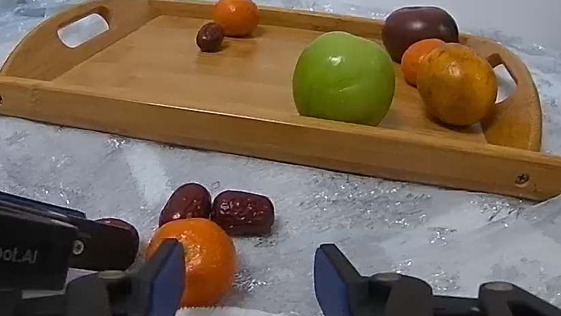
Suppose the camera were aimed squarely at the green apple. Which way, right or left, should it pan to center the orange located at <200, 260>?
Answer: left
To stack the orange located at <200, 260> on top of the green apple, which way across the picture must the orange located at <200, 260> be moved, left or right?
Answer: right
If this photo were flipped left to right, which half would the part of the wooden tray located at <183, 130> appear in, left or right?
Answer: right
